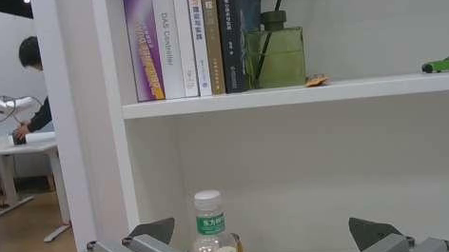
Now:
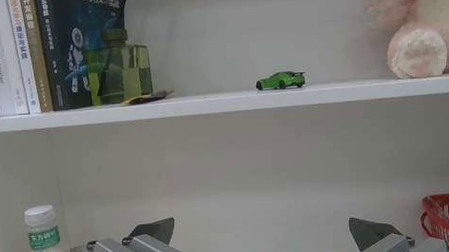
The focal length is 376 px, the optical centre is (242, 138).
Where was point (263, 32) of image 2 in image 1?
[404, 17]
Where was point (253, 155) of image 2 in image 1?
[386, 141]
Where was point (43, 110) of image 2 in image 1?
[214, 93]
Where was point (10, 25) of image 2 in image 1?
[187, 5]
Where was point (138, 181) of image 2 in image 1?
[265, 168]
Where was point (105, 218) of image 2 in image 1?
[228, 206]
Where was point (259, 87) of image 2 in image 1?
[427, 70]
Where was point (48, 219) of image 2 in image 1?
[219, 203]
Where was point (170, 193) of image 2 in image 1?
[298, 181]
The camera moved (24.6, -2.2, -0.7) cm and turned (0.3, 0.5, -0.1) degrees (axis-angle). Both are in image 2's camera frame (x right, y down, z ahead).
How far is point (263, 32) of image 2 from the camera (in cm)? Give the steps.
In image 1: (404, 17)
Lens distortion: small
With the camera's turn undone = (404, 17) rotated by (-0.3, -0.5, 0.1) degrees = (400, 20)
Parallax in x = 400 - 263 = 137 px
Pixels from centre = 400 - 242 = 158 px
Depth = (focal length * move right - pixels from centre * move ahead) / parallax = (376 * 24.6 - 158 * (-0.7)) / 137 = (9249.6 - (-110.6)) / 137 = 9360.2 / 137 = 68.3 cm
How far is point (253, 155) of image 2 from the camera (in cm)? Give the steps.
In image 1: (386, 141)
Lens distortion: small
With the camera's turn undone = (386, 141) rotated by (-0.3, -0.5, 0.1) degrees = (382, 143)
Parallax in x = 382 - 253 = 129 px
Pixels from centre = 382 - 242 = 140 px
Depth = (focal length * move right - pixels from centre * move ahead) / parallax = (376 * 24.6 - 140 * (-0.7)) / 129 = (9249.6 - (-98)) / 129 = 9347.6 / 129 = 72.5 cm
